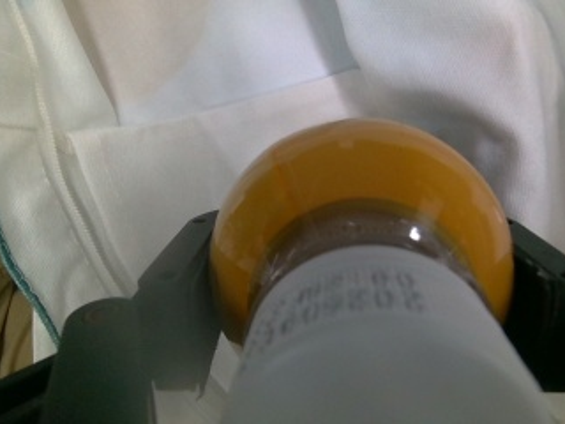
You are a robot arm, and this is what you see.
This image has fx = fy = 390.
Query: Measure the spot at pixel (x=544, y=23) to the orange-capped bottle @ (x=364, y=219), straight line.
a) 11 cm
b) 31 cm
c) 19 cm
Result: a
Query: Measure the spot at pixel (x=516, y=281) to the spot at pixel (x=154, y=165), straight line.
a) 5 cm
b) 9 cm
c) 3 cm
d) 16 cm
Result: d
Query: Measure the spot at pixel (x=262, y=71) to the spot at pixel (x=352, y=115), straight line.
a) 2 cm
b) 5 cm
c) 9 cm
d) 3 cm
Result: b
